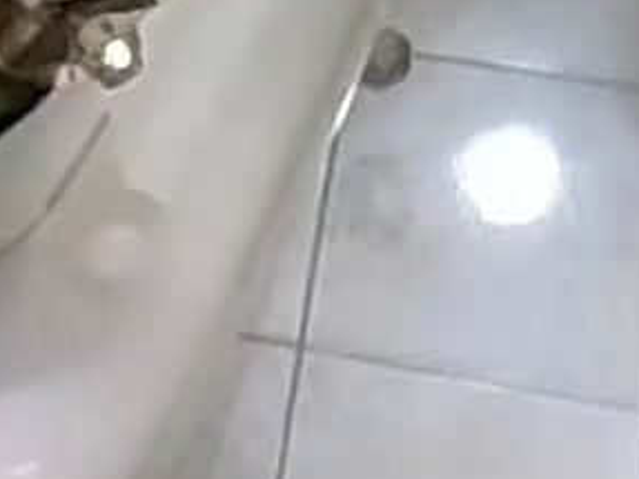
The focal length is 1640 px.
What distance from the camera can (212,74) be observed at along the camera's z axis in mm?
853

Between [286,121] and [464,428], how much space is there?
2.149ft

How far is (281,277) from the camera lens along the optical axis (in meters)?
1.553

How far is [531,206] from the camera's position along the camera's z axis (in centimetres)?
161.0

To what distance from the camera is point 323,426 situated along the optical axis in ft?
4.953

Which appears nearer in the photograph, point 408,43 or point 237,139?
point 237,139

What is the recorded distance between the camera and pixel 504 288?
1575 mm

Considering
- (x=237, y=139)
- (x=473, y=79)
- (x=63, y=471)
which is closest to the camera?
(x=63, y=471)

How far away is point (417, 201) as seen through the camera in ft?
5.249

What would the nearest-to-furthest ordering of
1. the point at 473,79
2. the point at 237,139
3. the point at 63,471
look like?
the point at 63,471 → the point at 237,139 → the point at 473,79

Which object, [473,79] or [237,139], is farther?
[473,79]

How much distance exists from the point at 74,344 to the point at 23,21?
6.71 inches

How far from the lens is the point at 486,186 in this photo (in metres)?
1.622

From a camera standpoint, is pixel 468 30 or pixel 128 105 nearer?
pixel 128 105

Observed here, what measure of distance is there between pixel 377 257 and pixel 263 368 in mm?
154

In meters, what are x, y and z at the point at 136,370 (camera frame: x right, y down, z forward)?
(-0.092, 0.067, 0.832)

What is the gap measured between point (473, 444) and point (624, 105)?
0.399 metres

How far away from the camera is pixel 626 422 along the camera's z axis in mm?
1528

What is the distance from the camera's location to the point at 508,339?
155.1cm

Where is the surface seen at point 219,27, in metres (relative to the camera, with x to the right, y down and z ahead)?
(-0.052, -0.111, 0.855)

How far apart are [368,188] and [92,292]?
2.671 ft

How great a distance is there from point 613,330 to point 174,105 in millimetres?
819

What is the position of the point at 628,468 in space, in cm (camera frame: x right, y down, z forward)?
(27.2, 20.3, 151.5)
